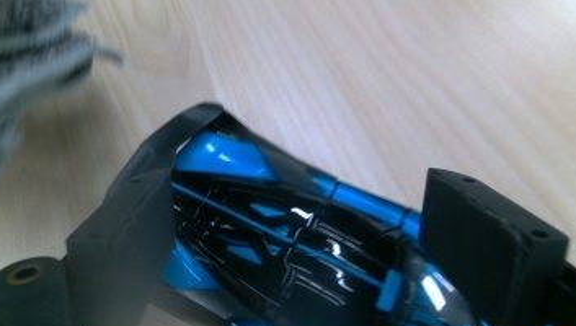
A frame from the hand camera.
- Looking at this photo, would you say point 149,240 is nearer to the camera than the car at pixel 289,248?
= yes
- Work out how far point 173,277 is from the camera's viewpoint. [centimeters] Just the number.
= 10.5
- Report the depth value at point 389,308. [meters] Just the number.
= 0.097
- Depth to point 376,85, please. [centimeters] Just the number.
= 17.6
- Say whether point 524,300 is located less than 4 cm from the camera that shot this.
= no
